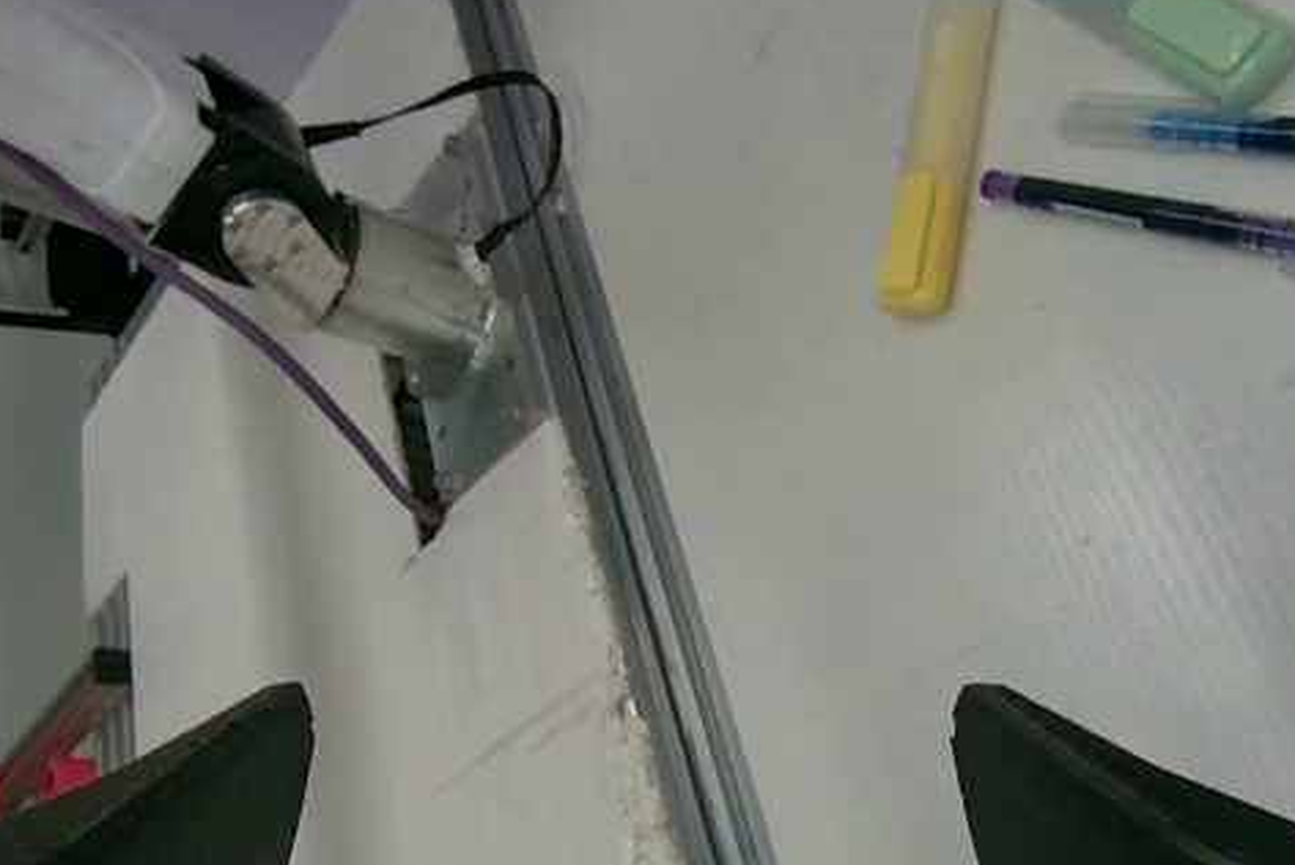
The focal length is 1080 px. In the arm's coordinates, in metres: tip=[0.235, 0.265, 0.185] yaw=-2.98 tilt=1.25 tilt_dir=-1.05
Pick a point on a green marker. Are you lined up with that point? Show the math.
Green marker: at (1172, 20)
Spot straight below the gripper: (1172, 759)
Gap right in the image ≈ 0.034 m
Gap up in the image ≈ 0.200 m
Image right, in the arm's axes = (cos(yaw), sin(yaw)) = (cos(-2.98), sin(-2.98)) = (-0.987, -0.161)
Image up, in the arm's axes = (-sin(yaw), cos(yaw)) = (0.161, -0.987)
Move = gap right × image right + gap up × image up = 0.034 × (-0.987, -0.161) + 0.200 × (0.161, -0.987) = (-0.001, -0.203) m
Target = tip + move = (0.235, 0.265) + (-0.001, -0.203) = (0.234, 0.062) m
Distance to move = √((-0.001)² + (-0.203)²) = 0.203 m
Lined up (within 0.02 m)? 0.203 ≥ 0.02, so no
